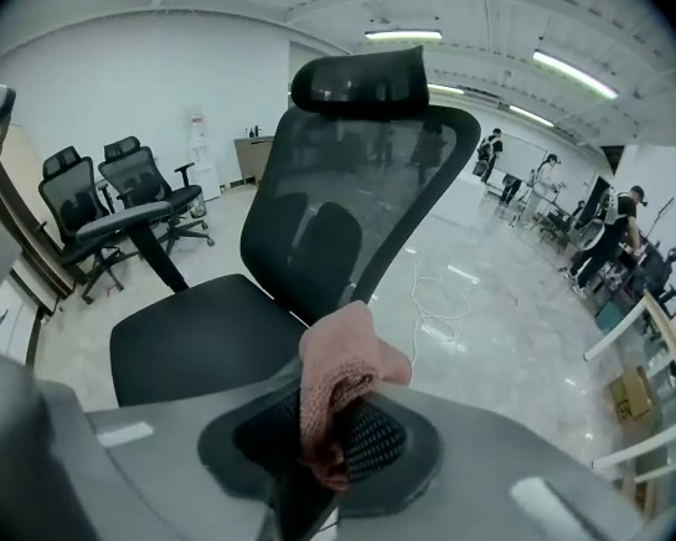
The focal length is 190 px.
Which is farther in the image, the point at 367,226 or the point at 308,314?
the point at 308,314

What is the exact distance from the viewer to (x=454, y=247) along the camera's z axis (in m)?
1.843

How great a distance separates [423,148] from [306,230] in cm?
30.4

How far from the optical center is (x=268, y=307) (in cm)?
49.9

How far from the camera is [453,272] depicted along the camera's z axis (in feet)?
4.867

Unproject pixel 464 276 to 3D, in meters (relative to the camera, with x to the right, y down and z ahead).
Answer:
(1.095, 0.038, 1.462)

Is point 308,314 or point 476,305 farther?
point 476,305

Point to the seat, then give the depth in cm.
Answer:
(191, 335), 36.7 cm

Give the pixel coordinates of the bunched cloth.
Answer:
(340, 367)

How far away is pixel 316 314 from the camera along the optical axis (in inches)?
17.33

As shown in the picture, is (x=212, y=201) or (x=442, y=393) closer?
(x=442, y=393)

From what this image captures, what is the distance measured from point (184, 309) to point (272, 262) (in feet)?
0.933

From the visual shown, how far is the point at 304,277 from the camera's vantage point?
0.452 m

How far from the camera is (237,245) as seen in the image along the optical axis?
1.521 m

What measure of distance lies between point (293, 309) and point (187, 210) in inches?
96.90

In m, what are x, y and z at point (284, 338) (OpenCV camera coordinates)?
(-0.129, 0.164, 0.426)

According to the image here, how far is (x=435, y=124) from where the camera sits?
27.6cm

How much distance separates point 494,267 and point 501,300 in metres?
0.549

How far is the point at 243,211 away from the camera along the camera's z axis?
2.057 m
